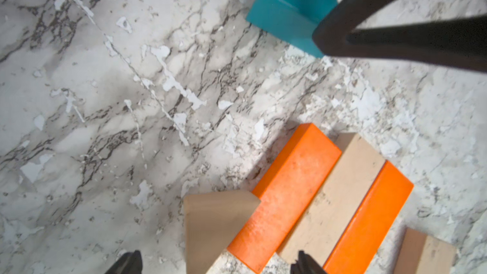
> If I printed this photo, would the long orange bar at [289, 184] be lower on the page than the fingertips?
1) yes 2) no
2
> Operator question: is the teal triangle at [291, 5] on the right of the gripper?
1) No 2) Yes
2
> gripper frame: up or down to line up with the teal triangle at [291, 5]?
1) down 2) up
2
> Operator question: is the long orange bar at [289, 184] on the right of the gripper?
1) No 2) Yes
2
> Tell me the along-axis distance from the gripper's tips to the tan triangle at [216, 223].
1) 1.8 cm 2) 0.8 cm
1
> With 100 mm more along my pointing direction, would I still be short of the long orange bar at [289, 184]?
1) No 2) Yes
1
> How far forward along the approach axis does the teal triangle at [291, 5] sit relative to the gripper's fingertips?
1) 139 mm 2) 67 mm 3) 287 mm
2
